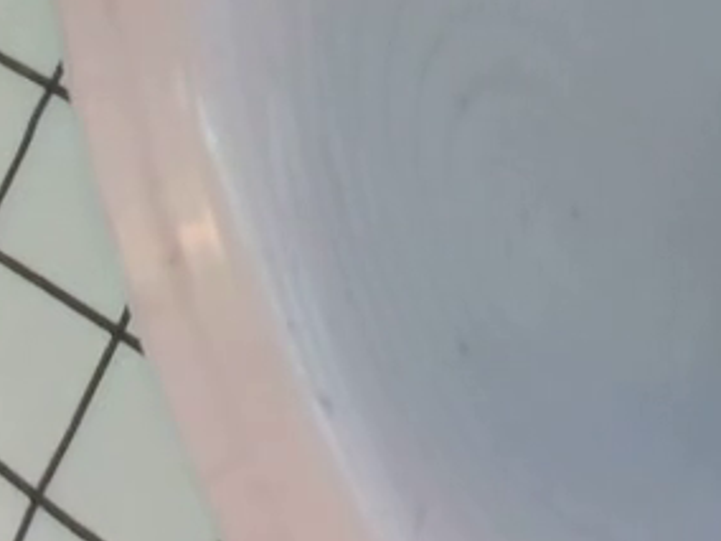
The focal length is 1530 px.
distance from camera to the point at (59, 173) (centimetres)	38.4
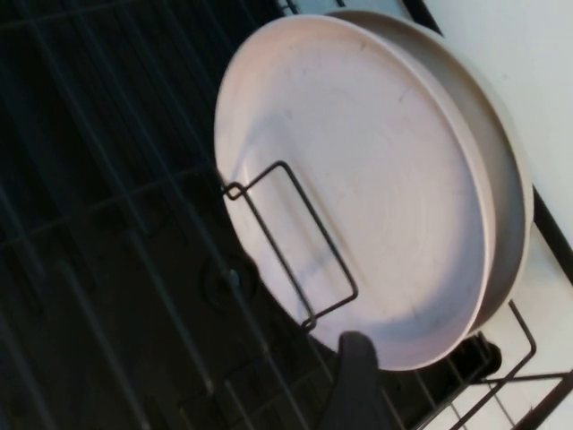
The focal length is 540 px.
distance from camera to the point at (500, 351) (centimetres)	36.4
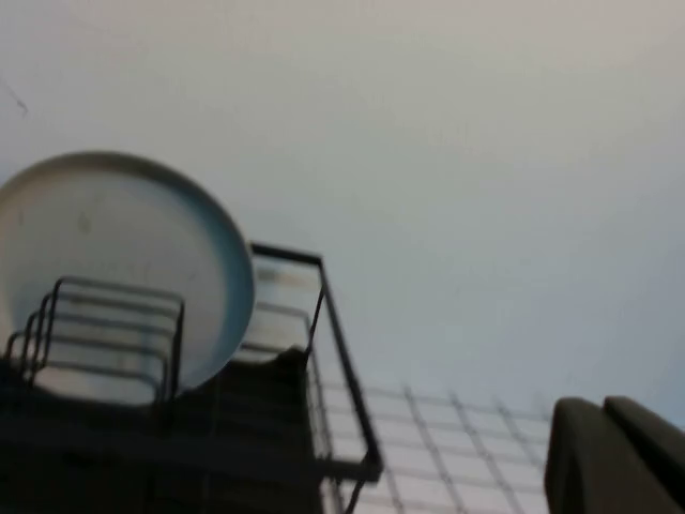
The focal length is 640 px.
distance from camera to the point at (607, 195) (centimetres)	55.1
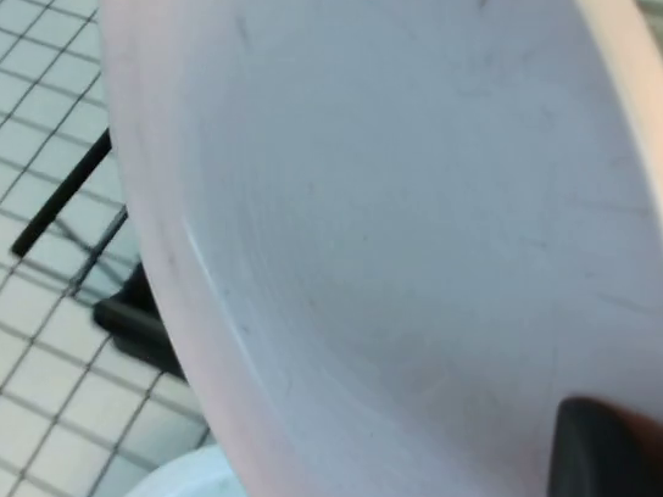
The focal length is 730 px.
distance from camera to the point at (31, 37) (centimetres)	64.3
